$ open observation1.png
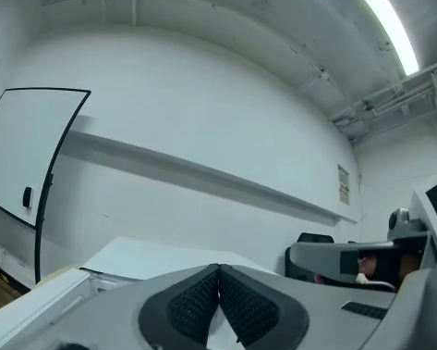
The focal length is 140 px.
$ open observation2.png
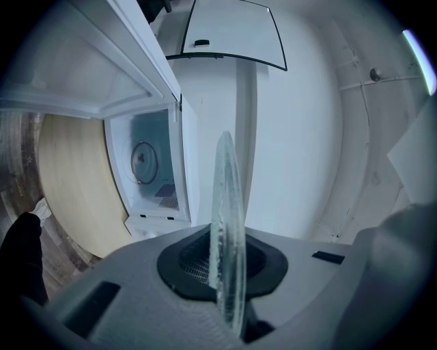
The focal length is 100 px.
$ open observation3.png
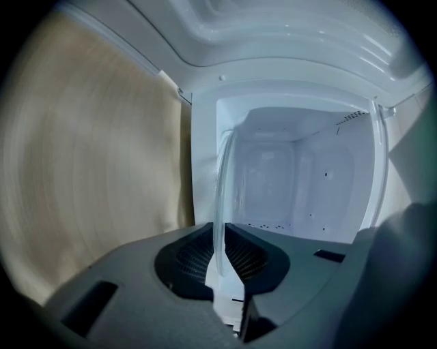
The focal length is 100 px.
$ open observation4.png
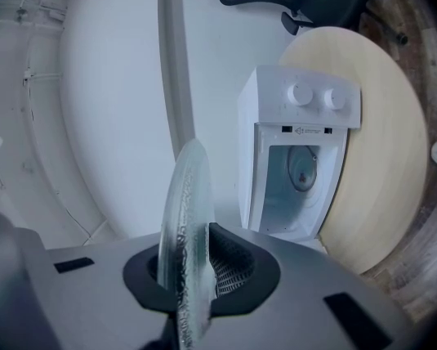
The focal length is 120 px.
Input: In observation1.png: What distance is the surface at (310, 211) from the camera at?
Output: 139.5 centimeters
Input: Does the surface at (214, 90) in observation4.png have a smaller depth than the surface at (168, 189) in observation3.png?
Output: no
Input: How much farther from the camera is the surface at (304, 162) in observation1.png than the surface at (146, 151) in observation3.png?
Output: 129.7 centimeters
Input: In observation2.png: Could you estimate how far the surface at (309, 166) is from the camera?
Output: 102.0 centimeters
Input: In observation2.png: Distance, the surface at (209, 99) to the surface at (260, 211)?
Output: 131.7 centimeters
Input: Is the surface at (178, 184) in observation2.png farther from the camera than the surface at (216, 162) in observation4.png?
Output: no
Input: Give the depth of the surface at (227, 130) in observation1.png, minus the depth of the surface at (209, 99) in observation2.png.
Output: 24.5 centimeters
